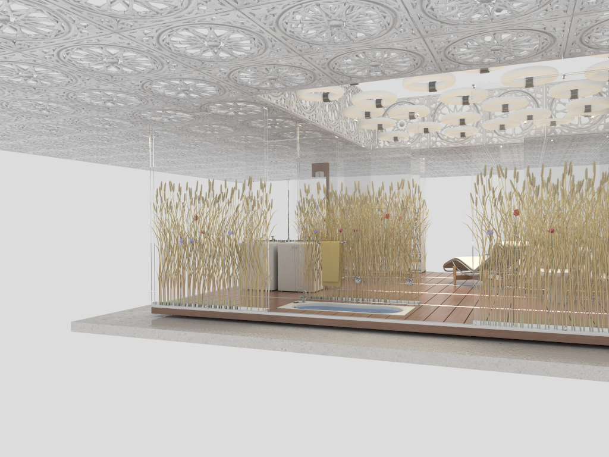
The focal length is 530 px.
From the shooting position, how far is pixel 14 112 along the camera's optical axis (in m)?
7.76

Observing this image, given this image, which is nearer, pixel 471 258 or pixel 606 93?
pixel 606 93

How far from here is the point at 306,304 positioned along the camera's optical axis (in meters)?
7.45

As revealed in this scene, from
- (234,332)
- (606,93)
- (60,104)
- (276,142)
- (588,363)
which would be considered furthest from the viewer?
(276,142)

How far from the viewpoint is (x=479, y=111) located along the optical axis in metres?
5.65

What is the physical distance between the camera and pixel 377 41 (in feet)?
16.1

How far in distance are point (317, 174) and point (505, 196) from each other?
294 cm

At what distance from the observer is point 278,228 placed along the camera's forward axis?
9348 mm

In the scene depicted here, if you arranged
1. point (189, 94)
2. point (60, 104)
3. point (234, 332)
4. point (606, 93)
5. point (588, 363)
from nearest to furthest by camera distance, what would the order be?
1. point (588, 363)
2. point (606, 93)
3. point (234, 332)
4. point (189, 94)
5. point (60, 104)

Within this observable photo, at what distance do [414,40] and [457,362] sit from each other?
3078 millimetres

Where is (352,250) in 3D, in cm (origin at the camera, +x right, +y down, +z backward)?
(68, 32, -753)

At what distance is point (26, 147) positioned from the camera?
36.7ft

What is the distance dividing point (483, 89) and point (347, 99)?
5.11 metres

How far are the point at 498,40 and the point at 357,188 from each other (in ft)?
9.96

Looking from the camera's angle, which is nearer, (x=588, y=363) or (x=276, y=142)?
(x=588, y=363)

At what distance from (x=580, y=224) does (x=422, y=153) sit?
7.66m

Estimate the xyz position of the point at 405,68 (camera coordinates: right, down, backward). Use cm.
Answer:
(111, -175, -576)

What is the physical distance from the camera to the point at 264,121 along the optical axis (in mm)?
6657

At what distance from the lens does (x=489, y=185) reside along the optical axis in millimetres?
5619

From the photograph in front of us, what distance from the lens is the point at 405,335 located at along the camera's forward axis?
5.97 m

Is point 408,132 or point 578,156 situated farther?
point 408,132

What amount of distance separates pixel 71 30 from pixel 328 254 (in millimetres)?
4377

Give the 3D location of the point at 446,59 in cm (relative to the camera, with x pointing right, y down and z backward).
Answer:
(147, -174, -545)
